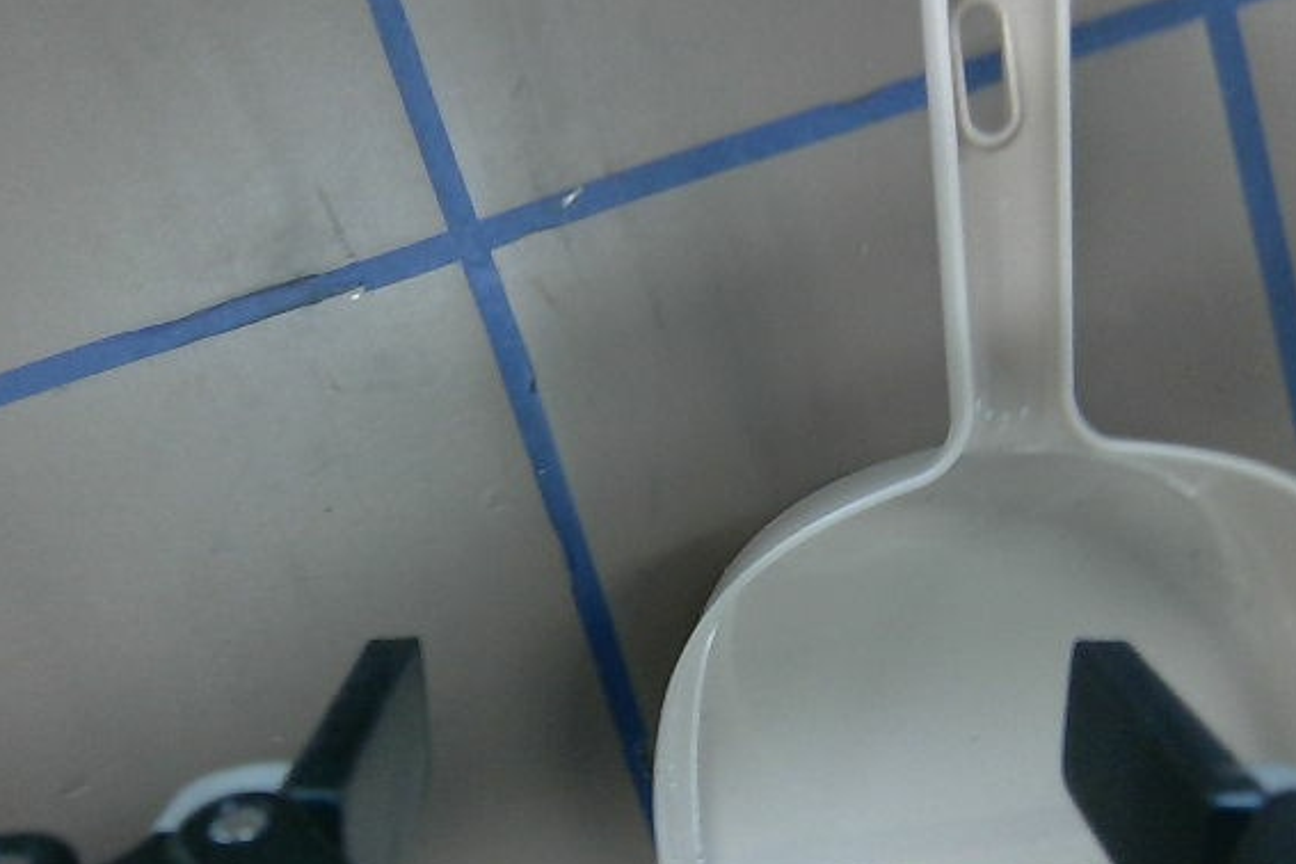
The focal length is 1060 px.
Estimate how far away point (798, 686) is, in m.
0.34
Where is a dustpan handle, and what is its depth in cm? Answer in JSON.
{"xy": [1000, 145], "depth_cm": 32.4}
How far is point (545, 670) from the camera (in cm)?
34.4
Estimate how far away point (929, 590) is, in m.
0.34
